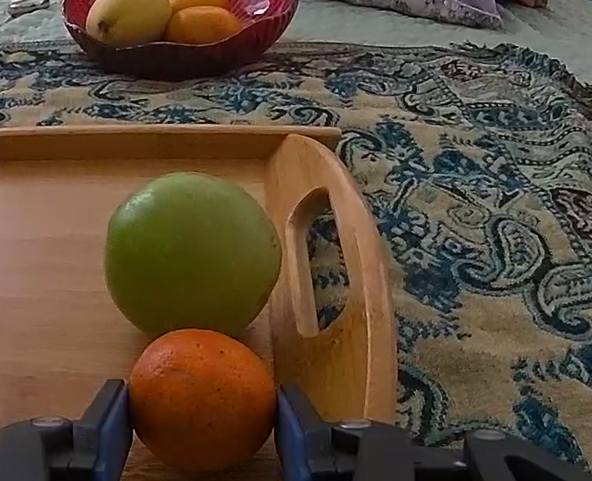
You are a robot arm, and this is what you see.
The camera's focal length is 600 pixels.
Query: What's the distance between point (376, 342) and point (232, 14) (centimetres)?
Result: about 44.1 centimeters
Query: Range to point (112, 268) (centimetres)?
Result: about 19.4 centimeters
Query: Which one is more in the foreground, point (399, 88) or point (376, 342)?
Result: point (376, 342)
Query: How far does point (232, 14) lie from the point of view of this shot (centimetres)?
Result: about 53.7 centimeters
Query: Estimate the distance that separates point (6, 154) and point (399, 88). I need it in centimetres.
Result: about 30.1 centimeters
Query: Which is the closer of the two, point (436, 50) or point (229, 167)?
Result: point (229, 167)
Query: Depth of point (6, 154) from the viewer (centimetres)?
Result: about 32.0 centimeters
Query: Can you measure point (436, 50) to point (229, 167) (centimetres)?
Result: about 35.5 centimeters
